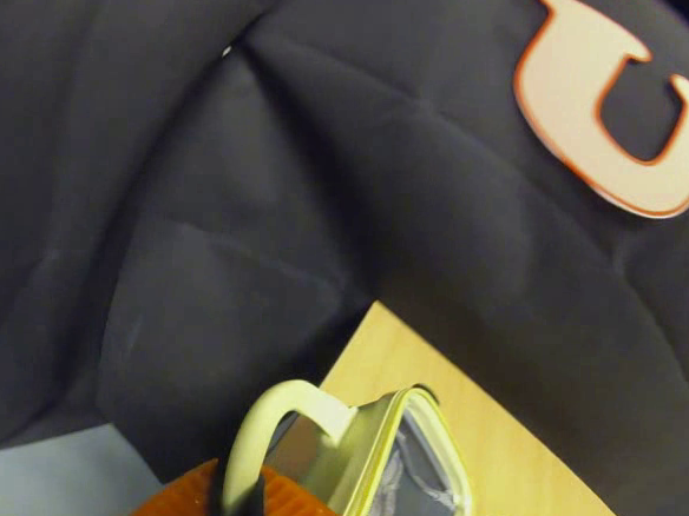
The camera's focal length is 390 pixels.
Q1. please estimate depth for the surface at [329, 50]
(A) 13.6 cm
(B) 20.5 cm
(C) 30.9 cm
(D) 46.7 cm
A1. (D) 46.7 cm

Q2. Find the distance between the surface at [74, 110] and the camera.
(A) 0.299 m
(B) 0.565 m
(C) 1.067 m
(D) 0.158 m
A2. (A) 0.299 m

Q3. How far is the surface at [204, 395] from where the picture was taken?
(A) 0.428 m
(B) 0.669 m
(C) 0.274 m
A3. (B) 0.669 m

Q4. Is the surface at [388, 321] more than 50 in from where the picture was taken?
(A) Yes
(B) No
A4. (B) No

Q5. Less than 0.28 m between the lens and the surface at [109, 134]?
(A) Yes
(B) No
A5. (B) No

